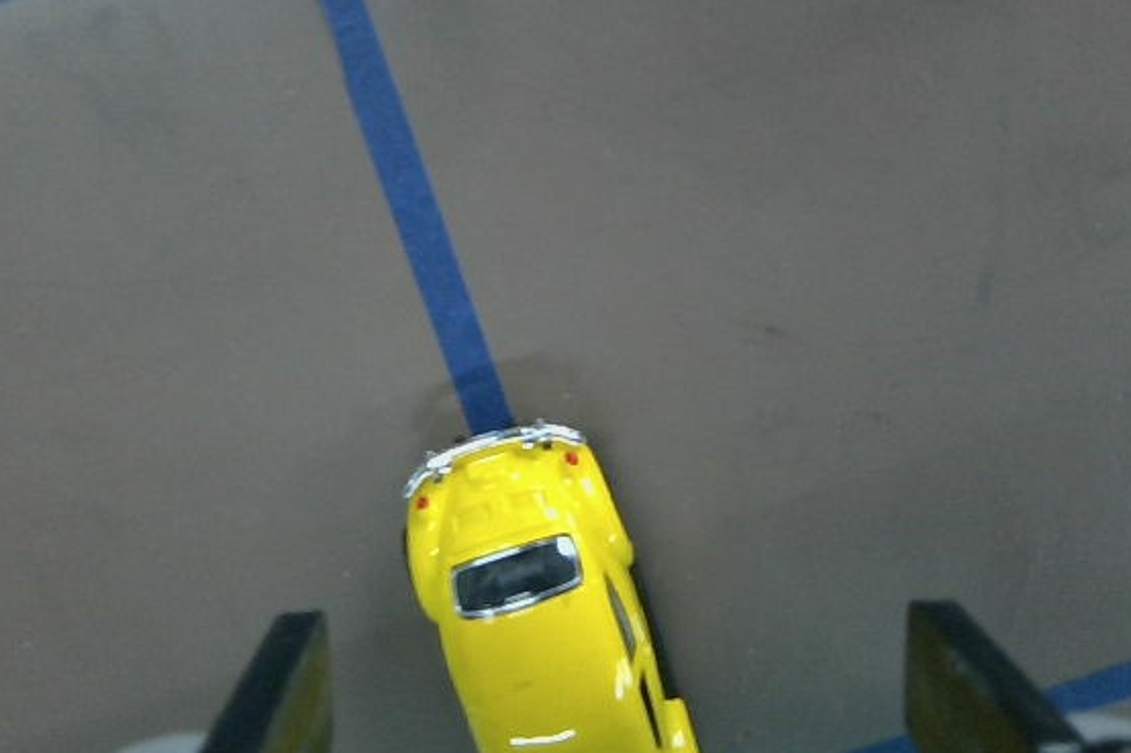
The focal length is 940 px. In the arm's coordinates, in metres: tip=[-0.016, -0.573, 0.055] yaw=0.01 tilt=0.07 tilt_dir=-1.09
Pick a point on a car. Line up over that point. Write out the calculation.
Car: pixel (521, 556)
Where the gripper would land: (597, 555)
Offset right in the image ≈ -0.016 m
Offset up in the image ≈ 0.000 m
Image right, in the arm's axes = (cos(yaw), sin(yaw)) = (cos(0.01), sin(0.01)) = (1.000, 0.010)
Image up, in the arm's axes = (-sin(yaw), cos(yaw)) = (-0.010, 1.000)
Move = offset right × image right + offset up × image up = -0.016 × (1.000, 0.010) + 0.000 × (-0.010, 1.000) = (-0.016, 0.000) m
Target = tip + move = (-0.016, -0.573) + (-0.016, 0.000) = (-0.032, -0.573) m
Length of the move = √((-0.016)² + 0.000²) = 0.016 m
Already lined up (within 0.02 m)? 0.016 < 0.02, so yes
